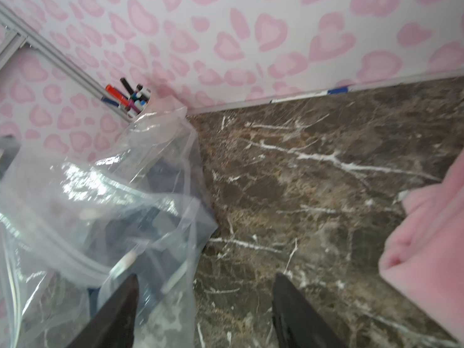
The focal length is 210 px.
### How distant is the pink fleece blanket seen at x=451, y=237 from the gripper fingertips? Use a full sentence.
The straight-line distance between the gripper tips and the pink fleece blanket seen at x=451, y=237 is 237 millimeters.

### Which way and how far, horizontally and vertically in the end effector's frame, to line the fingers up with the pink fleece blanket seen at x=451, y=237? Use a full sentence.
In the gripper frame, pointing the fingers straight at the pink fleece blanket seen at x=451, y=237 calls for a shift of 219 millimeters right and 48 millimeters down.

